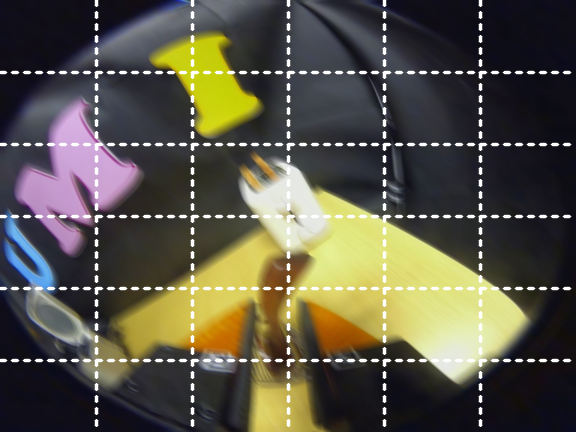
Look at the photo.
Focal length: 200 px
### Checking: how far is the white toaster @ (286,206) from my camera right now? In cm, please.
36.2

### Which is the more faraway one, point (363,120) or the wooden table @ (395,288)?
point (363,120)

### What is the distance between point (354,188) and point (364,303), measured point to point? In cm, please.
44.8

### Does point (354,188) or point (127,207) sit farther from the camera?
point (354,188)

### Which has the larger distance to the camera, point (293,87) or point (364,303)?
point (293,87)

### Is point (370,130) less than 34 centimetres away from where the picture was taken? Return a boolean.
false

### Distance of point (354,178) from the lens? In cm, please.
58.6

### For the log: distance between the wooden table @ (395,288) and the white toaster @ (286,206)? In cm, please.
25.3

